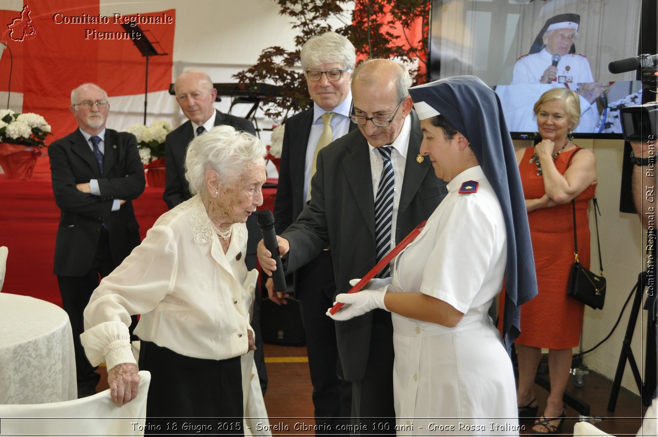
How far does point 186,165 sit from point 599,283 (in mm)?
2500

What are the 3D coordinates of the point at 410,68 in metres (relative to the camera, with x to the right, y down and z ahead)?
(0.86, -1.58, 6.26)

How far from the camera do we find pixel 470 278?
174 centimetres

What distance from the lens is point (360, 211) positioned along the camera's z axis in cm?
250

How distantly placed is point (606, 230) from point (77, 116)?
154 inches

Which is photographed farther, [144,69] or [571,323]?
[144,69]

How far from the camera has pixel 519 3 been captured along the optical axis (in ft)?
14.7

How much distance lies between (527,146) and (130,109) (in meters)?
3.80

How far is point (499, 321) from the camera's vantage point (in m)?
4.18

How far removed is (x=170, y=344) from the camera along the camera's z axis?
7.38ft

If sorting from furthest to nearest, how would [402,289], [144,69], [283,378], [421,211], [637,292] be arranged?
[144,69] → [283,378] → [637,292] → [421,211] → [402,289]

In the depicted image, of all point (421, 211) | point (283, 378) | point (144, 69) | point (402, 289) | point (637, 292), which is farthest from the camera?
point (144, 69)

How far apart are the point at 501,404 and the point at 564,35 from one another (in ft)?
10.2

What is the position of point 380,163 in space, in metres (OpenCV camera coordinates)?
(0.22, -0.24, 2.55)

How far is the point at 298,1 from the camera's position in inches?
207

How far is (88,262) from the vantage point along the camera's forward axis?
3996 millimetres

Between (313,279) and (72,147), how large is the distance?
2.19m

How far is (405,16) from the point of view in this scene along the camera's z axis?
5.96 metres

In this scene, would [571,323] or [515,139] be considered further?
[515,139]

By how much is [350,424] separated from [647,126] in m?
1.73

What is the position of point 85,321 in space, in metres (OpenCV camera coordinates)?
(-0.83, 0.35, 2.03)

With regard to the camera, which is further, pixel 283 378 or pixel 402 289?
pixel 283 378

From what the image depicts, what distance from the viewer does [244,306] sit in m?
2.41
